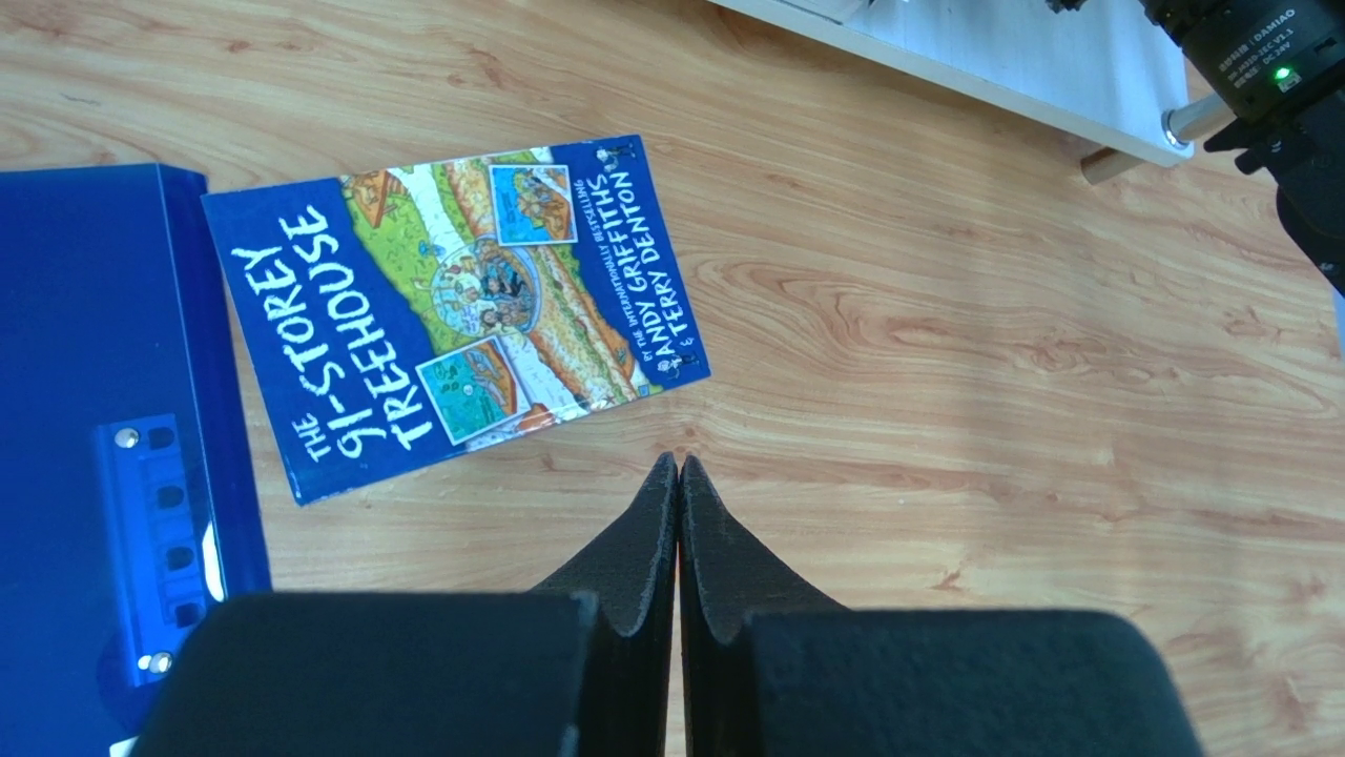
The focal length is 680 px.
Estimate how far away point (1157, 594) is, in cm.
49.5
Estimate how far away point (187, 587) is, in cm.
26.1
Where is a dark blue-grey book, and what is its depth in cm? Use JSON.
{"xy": [464, 308], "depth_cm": 30.9}
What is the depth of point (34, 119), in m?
0.28
